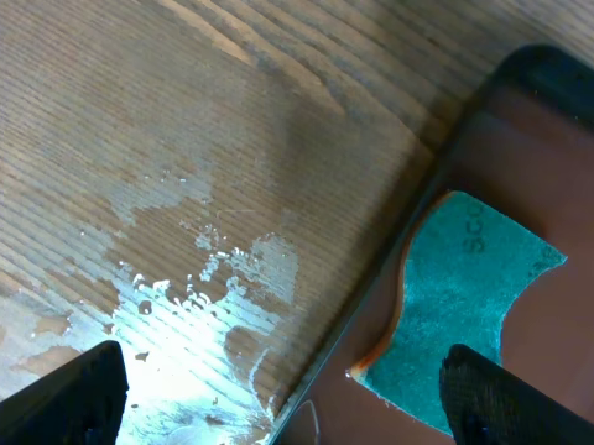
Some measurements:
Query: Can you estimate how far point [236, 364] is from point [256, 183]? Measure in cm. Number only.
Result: 10.8
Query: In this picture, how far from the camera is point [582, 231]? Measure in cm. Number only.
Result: 24.4
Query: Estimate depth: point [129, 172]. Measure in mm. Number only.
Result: 232
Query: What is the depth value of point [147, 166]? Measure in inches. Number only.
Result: 9.2
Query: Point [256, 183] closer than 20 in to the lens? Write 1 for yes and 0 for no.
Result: 1
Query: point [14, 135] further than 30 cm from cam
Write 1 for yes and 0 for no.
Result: 0
